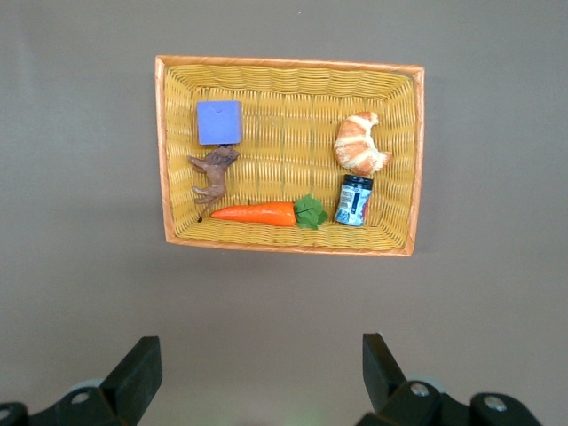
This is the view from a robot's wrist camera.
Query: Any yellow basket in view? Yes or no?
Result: yes
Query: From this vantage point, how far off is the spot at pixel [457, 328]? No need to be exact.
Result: Around 612 millimeters.
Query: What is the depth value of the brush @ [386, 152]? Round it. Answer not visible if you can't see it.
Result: not visible
